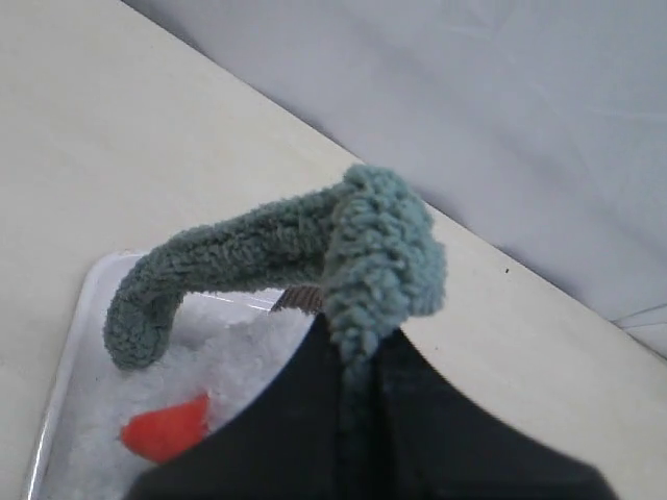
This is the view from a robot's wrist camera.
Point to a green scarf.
x=380, y=255
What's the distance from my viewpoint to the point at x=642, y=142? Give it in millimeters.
The distance from the camera to the point at x=642, y=142 is 470 mm.
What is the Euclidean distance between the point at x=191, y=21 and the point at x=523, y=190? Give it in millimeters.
The real-world distance between the point at x=191, y=21 and the point at x=523, y=190 is approximately 371 mm.
